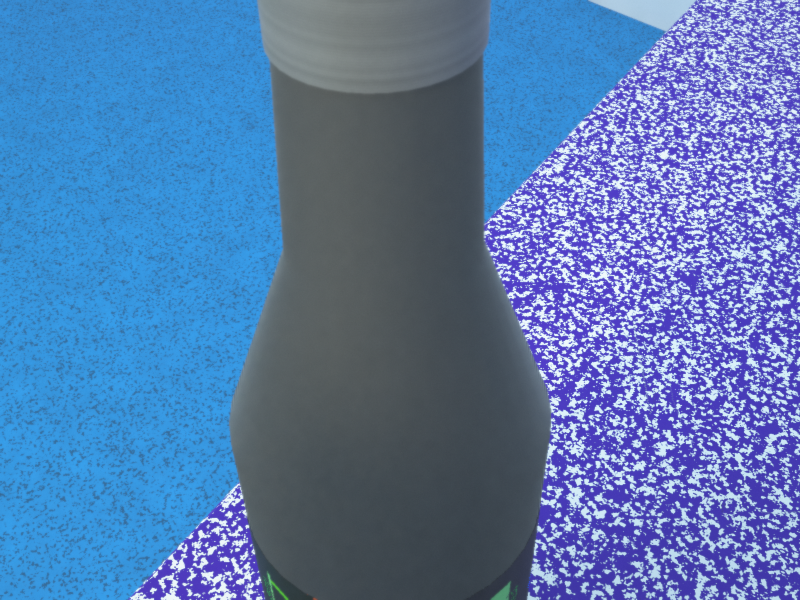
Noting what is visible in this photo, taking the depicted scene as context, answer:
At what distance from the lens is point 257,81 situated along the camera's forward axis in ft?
7.71

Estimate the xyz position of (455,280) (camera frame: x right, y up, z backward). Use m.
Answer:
(0.008, 0.003, -0.142)

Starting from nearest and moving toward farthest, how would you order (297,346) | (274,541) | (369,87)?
(369,87) < (297,346) < (274,541)

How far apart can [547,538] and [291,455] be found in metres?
0.18

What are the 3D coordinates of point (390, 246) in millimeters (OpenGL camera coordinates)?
(-1, 7, -133)

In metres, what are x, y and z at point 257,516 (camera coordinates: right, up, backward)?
(-0.026, -0.039, -0.173)

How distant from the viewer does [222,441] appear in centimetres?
153.9

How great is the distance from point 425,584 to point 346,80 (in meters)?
0.09

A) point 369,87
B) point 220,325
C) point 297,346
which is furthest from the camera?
point 220,325

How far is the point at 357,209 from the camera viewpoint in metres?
0.13

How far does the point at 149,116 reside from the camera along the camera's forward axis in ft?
7.36

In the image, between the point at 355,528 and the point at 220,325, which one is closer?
the point at 355,528

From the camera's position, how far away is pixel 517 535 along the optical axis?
0.575 feet

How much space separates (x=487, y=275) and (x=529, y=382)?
0.081 feet

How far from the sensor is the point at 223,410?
1.59 meters

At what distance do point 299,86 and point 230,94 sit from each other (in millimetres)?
2270

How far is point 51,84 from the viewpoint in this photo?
2356mm

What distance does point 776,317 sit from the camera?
0.39 metres

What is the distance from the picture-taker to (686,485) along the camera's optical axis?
33.1 cm

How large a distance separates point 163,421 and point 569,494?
1327mm

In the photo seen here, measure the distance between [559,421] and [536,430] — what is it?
19.0 centimetres

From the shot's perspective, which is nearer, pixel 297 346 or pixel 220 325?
pixel 297 346

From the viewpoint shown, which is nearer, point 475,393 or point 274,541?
point 475,393
